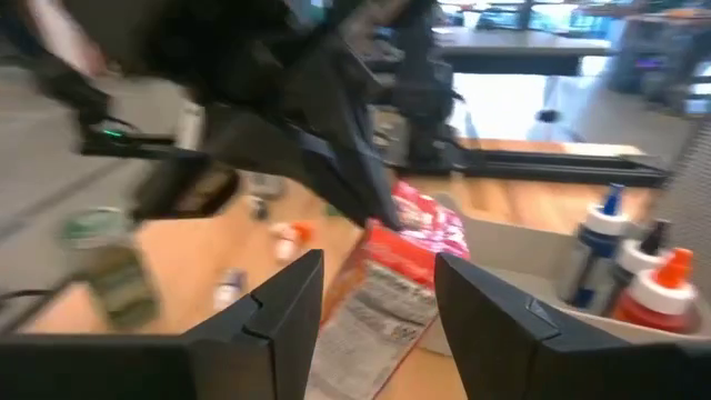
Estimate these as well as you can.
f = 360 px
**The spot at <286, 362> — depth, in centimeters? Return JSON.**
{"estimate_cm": 6.7}

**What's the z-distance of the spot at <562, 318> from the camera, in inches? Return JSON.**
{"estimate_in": 2.6}

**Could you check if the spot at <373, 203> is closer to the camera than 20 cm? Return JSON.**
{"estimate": true}

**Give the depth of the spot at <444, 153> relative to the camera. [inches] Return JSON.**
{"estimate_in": 23.1}

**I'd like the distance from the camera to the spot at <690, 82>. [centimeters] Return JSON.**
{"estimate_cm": 342.1}

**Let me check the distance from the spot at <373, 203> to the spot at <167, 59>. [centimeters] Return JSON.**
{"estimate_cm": 9.9}

